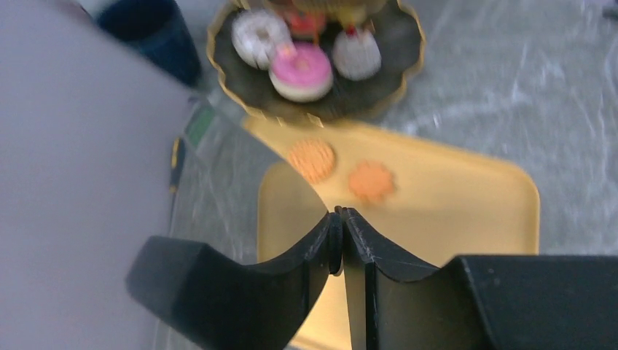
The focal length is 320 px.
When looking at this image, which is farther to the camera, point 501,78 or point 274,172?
point 501,78

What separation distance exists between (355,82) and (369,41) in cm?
4.8

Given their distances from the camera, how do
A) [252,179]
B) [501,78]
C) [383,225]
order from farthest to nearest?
[501,78], [252,179], [383,225]

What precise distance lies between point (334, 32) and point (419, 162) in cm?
19.6

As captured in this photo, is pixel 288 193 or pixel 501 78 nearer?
pixel 288 193

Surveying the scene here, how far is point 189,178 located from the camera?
13.21 inches

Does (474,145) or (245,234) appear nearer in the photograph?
(245,234)

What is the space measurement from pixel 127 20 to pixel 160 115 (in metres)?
0.112

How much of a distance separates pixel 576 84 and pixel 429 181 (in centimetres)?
23.4

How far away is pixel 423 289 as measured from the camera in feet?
0.156

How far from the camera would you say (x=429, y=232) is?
11.83 inches

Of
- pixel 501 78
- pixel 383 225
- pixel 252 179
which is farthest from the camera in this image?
pixel 501 78

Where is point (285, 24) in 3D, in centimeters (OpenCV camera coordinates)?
(-3.5, -17.8, 37.6)

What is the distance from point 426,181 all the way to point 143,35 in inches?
14.46

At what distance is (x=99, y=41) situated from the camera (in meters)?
0.351

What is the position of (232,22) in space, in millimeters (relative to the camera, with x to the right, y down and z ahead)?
(-99, -183, 382)

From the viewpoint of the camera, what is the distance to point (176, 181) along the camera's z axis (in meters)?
0.336

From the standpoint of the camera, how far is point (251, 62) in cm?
37.1

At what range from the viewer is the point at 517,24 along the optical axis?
16.57 inches

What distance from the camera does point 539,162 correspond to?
33.2 cm

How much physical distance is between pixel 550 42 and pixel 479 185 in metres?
0.245

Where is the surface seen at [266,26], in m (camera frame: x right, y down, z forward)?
(-0.057, -0.173, 0.371)

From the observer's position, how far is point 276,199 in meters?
0.320
